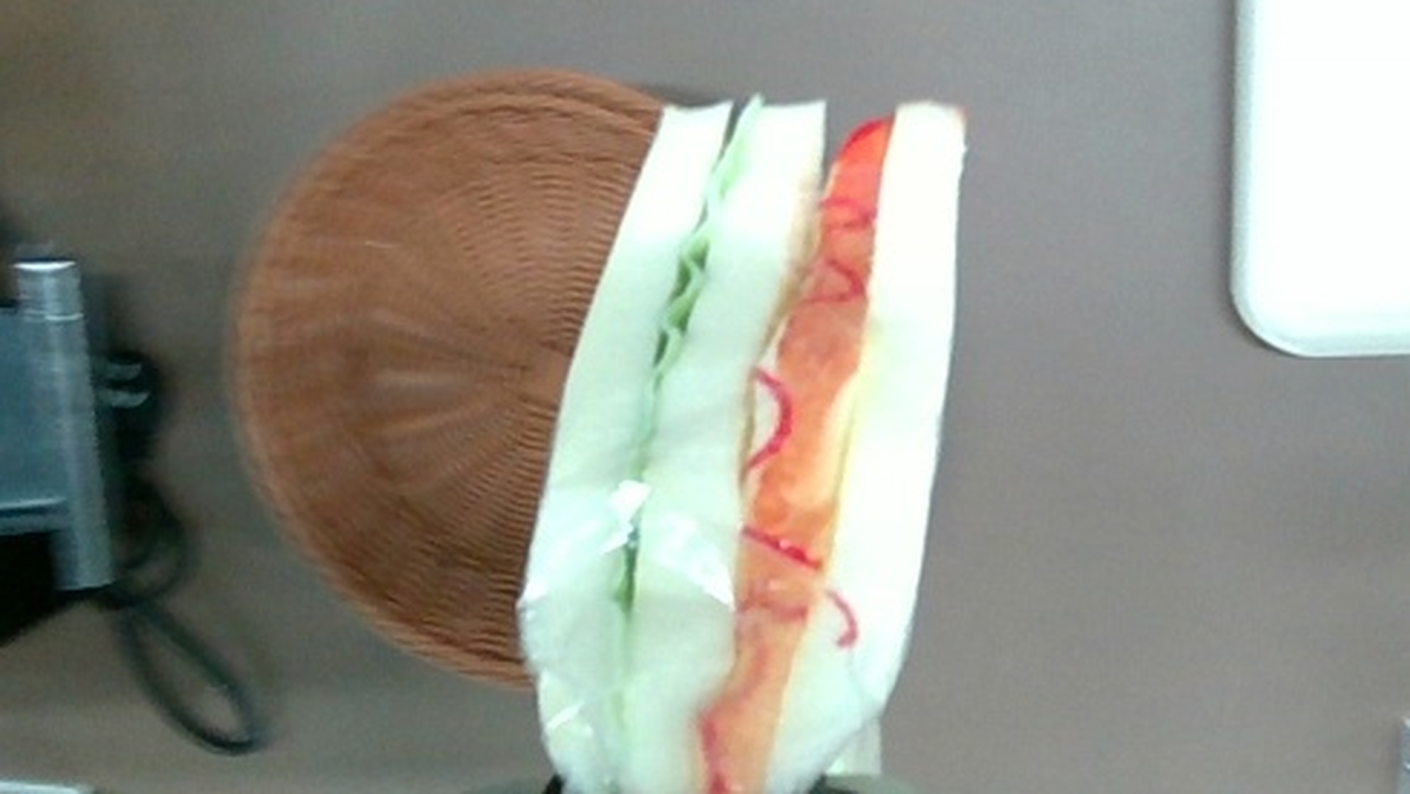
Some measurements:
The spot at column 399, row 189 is 2.8 centimeters above the table.
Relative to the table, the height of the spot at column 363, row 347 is 1.6 centimeters.
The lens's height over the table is 53.7 centimeters.
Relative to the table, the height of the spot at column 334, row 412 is 2.6 centimeters.
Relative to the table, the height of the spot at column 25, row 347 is 5.9 centimeters.
